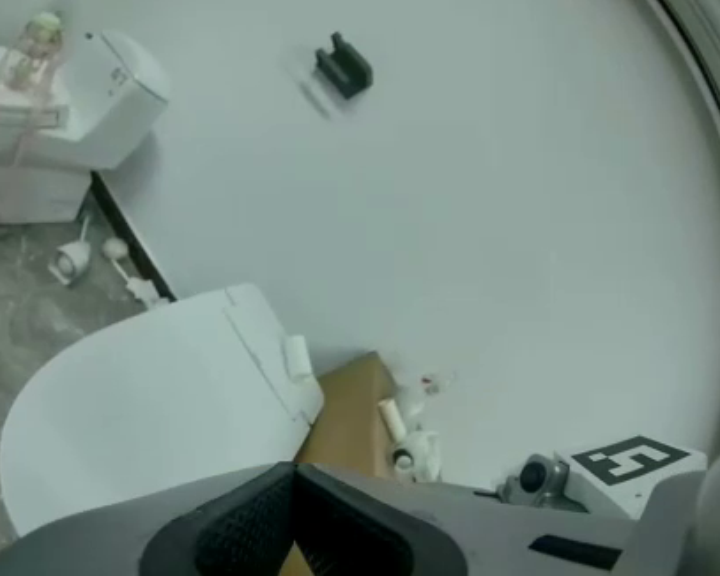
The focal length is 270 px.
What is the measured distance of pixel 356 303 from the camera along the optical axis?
2.936 ft

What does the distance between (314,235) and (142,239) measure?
28.54 inches

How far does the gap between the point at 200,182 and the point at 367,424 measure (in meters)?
0.94

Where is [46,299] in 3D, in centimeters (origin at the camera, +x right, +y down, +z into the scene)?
(-91.3, -1.2, 45.9)

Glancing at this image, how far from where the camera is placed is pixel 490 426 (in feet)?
3.14

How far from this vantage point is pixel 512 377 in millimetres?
918

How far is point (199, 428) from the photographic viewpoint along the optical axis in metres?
0.32

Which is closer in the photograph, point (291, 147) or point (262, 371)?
point (262, 371)

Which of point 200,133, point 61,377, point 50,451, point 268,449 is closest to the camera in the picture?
point 50,451

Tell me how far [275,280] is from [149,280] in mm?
560

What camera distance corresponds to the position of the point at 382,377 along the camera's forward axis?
2.649ft

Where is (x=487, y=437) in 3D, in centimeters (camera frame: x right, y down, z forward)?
(53.8, 56.8, 96.6)

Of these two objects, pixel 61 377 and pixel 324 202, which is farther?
pixel 324 202

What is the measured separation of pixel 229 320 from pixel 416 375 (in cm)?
67.9

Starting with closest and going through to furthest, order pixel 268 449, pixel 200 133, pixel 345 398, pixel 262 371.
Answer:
pixel 268 449
pixel 262 371
pixel 345 398
pixel 200 133

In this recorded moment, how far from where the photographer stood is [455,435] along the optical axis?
969 mm

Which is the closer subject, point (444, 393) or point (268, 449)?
point (268, 449)

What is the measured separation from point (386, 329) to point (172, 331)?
0.68 m

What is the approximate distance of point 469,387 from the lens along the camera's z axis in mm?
932

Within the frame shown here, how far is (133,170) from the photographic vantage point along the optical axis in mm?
815

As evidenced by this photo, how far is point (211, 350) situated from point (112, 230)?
96.2 centimetres

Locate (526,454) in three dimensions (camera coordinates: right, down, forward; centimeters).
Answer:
(75.6, 66.8, 97.8)

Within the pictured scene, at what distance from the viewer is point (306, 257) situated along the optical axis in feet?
2.86
